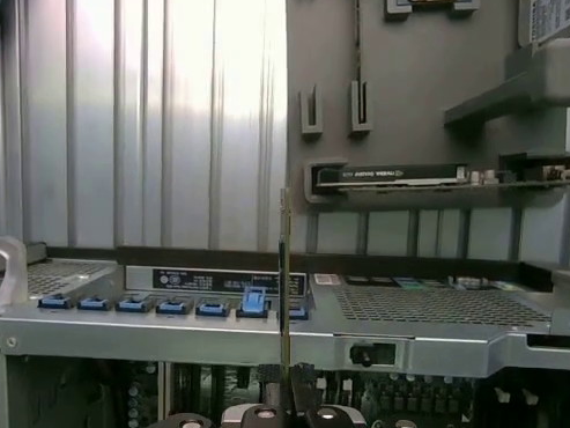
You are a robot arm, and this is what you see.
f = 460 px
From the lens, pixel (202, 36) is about 361 mm away.
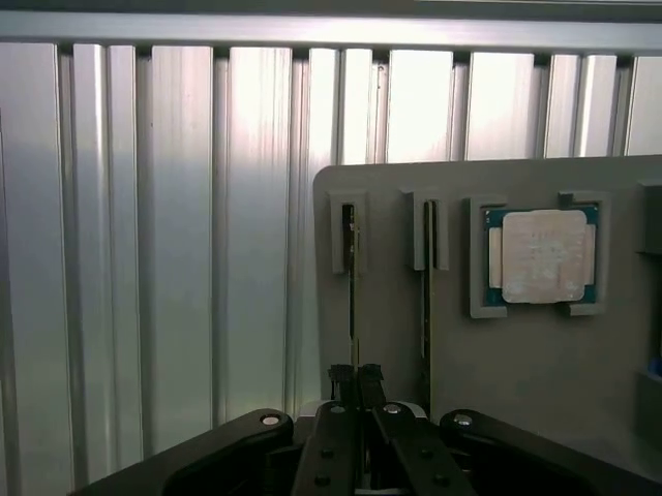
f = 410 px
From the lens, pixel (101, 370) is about 221 mm away.
